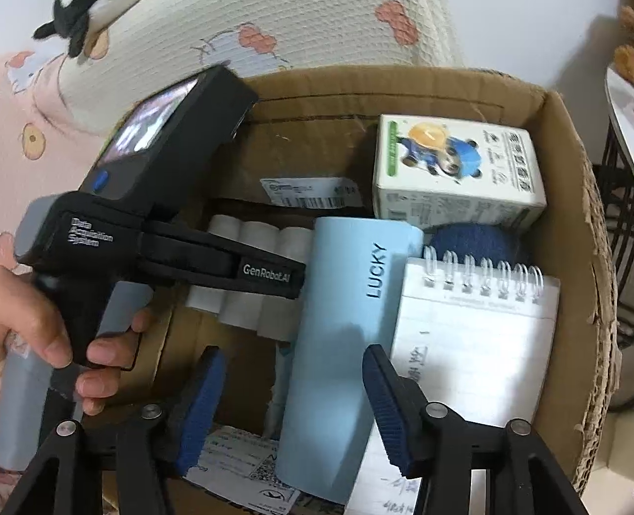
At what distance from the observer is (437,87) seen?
0.142 meters

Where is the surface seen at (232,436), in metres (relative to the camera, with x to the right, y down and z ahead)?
(-0.060, 0.132, 0.189)

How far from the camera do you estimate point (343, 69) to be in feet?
0.490

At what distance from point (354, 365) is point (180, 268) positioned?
0.295ft

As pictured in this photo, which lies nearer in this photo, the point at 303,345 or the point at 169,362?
the point at 303,345

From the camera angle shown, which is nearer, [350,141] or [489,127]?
[489,127]

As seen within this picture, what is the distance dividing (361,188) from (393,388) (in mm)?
169

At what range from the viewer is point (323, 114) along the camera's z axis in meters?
0.178

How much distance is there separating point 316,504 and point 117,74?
536mm

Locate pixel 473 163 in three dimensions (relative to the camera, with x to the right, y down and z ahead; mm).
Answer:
(78, -47, 132)

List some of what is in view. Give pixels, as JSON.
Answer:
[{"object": "cardboard box", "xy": [572, 143]}]

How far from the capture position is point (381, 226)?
0.147 metres

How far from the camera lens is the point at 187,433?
0.228 feet

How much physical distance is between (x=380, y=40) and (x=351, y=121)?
137 mm

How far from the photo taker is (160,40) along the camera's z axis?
0.280 m

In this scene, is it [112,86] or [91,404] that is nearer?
[91,404]

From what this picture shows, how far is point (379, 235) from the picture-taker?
0.479ft

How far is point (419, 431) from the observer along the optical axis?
7.2 cm
